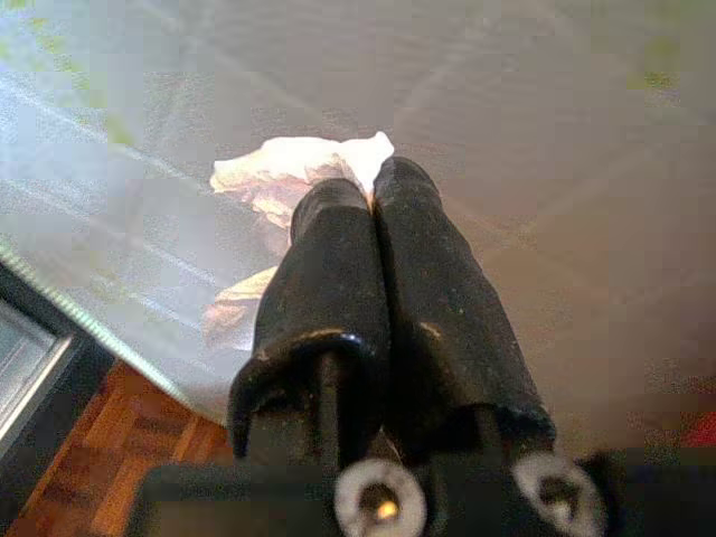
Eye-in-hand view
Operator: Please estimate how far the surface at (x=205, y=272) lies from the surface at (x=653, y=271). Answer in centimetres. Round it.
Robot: 31cm
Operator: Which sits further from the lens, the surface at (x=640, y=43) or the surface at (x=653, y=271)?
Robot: the surface at (x=653, y=271)
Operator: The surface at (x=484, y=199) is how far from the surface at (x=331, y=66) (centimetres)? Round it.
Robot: 10cm
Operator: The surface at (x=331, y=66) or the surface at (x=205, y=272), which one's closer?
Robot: the surface at (x=331, y=66)
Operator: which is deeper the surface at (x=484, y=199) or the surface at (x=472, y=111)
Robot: the surface at (x=484, y=199)
